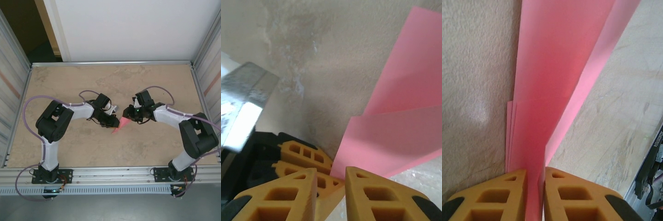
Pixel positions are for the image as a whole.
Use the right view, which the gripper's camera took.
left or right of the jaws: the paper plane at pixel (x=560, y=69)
right
